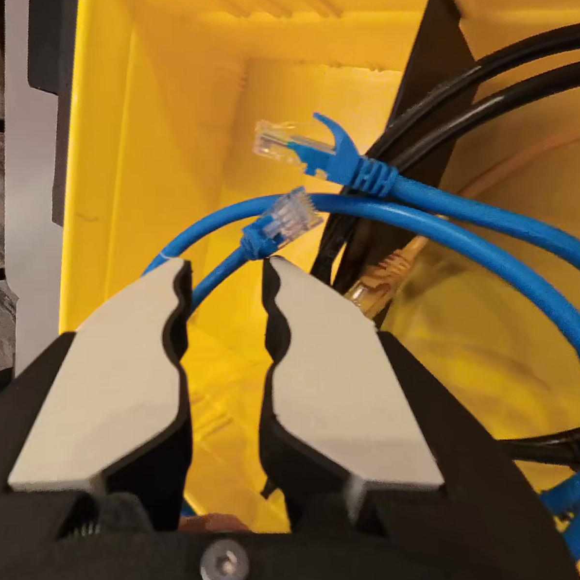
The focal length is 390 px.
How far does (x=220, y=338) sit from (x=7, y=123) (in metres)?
0.408

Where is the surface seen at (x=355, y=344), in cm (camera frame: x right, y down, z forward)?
(1.4, 1.2, 9.2)

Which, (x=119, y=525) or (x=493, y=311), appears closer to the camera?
(x=119, y=525)

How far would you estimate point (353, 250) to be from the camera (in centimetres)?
14.3

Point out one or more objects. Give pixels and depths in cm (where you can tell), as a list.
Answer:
- blue ethernet cord (519, 246)
- black divider (434, 54): 12.4 cm
- beige cord (383, 276)

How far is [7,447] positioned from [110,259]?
171 millimetres

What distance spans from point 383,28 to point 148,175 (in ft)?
0.439

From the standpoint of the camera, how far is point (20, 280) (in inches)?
18.87

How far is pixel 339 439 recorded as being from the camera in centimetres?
7.0

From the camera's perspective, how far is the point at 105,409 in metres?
0.069

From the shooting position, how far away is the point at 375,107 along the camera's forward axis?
202 mm

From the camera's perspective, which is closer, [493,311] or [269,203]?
[269,203]

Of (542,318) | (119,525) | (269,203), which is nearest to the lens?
(119,525)

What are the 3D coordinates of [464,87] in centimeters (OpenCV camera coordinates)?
(4.5, -5.4, 11.3)

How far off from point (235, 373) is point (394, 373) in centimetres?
18.8

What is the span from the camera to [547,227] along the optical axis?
105mm

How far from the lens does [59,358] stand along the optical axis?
78 mm

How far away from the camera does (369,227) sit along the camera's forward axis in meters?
0.144
